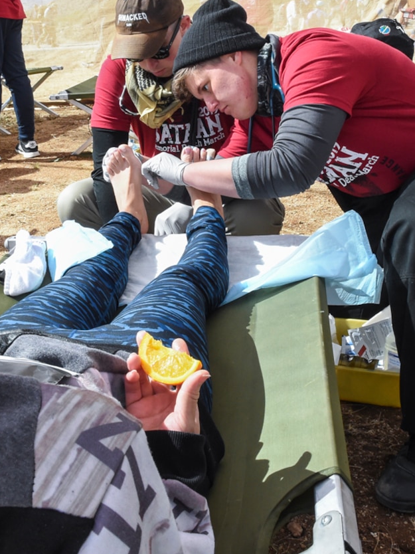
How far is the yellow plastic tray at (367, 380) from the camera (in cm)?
222.7
